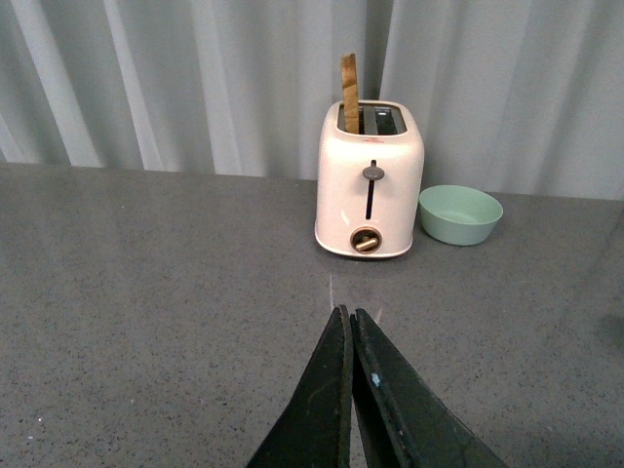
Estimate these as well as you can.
(1) depth from camera for the point at (152, 429)
Give it in inches. Leave out the unit.
Solution: 12.8
(2) Need the closer of the point at (304, 328) and the point at (532, 75) to the camera.
Solution: point at (304, 328)
(3) So is the point at (221, 214) further from the camera than 13 inches, would you say? (yes/no)
Solution: Yes.
(4) How far into the scene is the point at (496, 226), counting from the camera, in inches? Leave out the unit.
Solution: 24.2
(5) Range to the point at (399, 41), in inches? Leave out the unit.
Solution: 23.2
(6) I want to know how far the point at (399, 41) is from the point at (152, 429). Give it in inches. Leave out the unit.
Solution: 23.5
(7) How far into the scene is the point at (308, 255), counting from the camera, in inches? Leave out the unit.
Solution: 21.3
